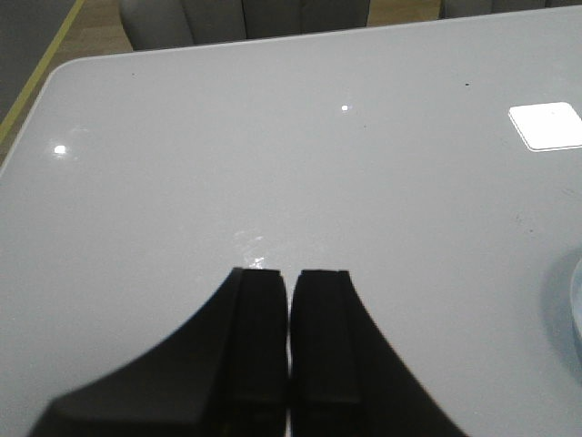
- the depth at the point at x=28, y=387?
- 38.4 cm.
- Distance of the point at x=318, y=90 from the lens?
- 64.1 cm.
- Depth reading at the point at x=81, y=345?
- 40.6 cm.
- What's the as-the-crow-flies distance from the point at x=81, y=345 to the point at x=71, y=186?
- 21.8 cm.
